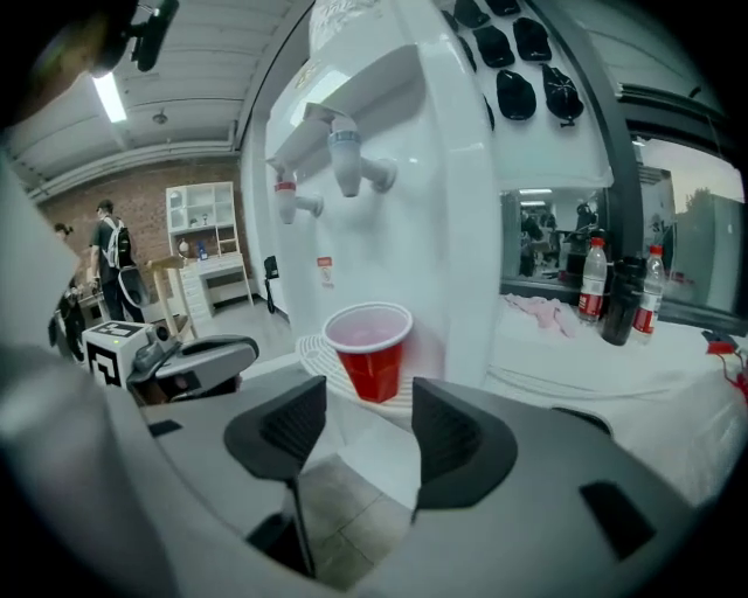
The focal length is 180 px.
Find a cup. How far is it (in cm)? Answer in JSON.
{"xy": [372, 352], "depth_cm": 11.7}
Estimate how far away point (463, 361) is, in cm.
11.8
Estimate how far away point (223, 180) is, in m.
2.091
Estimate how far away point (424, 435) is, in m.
0.077
